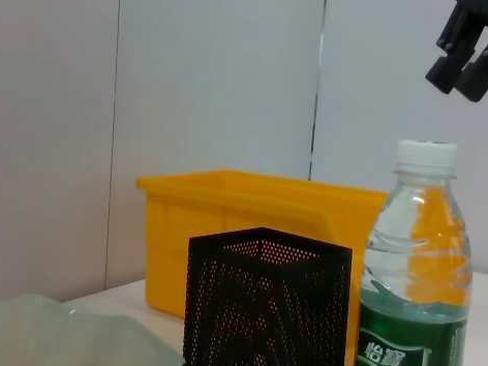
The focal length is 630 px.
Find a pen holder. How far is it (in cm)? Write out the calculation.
Position in the image: (266, 308)
Opposite edges: (185, 313), (346, 322)
Apparent size = √((346 − 185)² + (322 − 313)²) = 161 px
Physical size ≈ 9.2 cm
Depth = focal length × physical size ÷ apparent size = 630 × 9.2 ÷ 161 = 36.0 cm
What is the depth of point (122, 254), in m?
0.649
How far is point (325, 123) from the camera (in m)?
0.896
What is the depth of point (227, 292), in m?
0.355
